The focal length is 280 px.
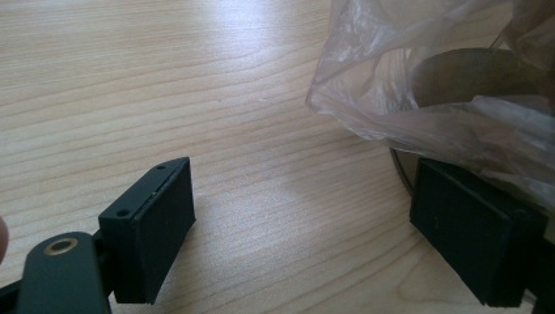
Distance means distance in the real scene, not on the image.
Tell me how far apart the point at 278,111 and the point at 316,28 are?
67mm

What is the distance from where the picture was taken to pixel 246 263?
0.100 metres

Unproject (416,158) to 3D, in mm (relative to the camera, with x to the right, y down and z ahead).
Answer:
(60, 1, 120)

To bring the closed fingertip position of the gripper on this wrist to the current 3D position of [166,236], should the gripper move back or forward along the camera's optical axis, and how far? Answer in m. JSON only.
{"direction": "back", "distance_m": 0.039}

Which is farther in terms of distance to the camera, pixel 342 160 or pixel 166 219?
pixel 342 160

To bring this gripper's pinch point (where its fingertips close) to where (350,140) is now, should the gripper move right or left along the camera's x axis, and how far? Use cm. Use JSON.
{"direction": "right", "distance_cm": 2.3}

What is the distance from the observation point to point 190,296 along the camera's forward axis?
0.093 meters

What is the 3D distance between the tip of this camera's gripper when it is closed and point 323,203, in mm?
15

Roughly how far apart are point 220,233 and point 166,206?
0.117ft

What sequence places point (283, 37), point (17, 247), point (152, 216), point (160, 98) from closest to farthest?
1. point (152, 216)
2. point (17, 247)
3. point (160, 98)
4. point (283, 37)

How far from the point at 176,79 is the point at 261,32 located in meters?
0.058

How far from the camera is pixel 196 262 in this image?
0.099m

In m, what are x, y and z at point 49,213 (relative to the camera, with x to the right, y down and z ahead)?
(-0.084, 0.021, 0.104)

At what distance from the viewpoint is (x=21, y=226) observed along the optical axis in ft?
0.332

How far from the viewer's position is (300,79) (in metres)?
0.147

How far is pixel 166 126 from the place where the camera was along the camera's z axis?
0.127 metres

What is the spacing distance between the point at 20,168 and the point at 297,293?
0.390 ft

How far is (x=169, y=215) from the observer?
7.5cm

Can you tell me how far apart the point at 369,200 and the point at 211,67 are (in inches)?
4.02

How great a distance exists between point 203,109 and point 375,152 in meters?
0.082

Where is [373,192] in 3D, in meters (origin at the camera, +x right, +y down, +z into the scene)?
(0.041, 0.015, 0.118)

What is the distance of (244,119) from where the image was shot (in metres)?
0.132

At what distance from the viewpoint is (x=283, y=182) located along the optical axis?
117 millimetres

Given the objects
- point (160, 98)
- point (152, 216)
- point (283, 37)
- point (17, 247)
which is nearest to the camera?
point (152, 216)

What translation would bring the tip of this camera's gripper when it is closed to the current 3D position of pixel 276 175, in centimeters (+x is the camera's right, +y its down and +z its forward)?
(-1.0, 0.2, 0.6)

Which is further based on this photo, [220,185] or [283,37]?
[283,37]
